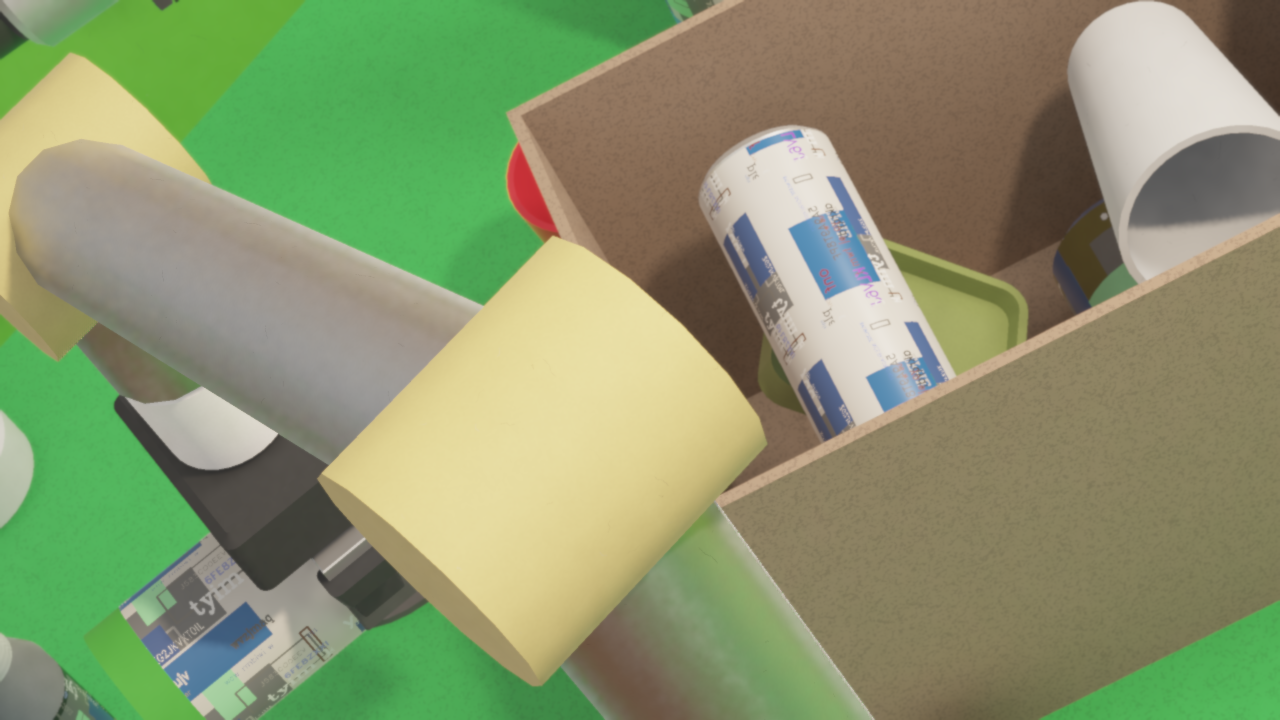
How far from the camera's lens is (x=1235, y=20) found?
1199mm

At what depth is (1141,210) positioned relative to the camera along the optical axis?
1.10 meters

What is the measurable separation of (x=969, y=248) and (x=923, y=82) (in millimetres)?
108

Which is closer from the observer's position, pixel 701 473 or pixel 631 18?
pixel 701 473

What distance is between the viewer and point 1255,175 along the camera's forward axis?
109.7 centimetres

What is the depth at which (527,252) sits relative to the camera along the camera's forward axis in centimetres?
136.2

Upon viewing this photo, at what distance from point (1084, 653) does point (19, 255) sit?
47.2cm

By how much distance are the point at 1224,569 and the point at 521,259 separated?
38.2 centimetres

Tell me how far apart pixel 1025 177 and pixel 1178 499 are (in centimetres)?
20.1

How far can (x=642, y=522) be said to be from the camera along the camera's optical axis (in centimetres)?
57.0

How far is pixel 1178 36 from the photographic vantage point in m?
1.10

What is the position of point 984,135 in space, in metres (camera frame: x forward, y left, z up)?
(1.200, -0.136, 0.089)

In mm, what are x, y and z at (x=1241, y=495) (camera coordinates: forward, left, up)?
(1084, -215, -48)

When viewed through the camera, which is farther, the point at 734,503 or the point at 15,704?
the point at 15,704

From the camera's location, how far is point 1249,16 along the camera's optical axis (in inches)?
47.25

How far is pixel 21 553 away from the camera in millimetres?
1364

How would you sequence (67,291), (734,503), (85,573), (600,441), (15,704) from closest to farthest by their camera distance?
(600,441), (67,291), (734,503), (15,704), (85,573)

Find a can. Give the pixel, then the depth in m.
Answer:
[820,279], 1.066 m
